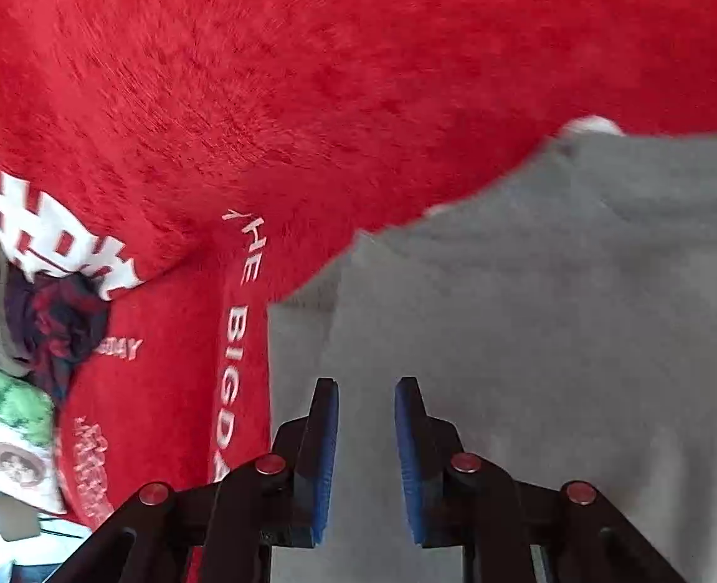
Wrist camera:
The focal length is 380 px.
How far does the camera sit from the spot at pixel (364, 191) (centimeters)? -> Depth: 23.5 cm.
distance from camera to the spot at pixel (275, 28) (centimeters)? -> Approximately 11.8 cm.
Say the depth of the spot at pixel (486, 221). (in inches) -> The camera is 6.9 in from the spot at pixel (486, 221).
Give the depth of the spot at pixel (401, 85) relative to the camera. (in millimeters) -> About 144 mm.
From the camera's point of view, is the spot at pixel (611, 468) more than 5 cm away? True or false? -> true
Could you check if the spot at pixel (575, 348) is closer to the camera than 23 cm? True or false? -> true
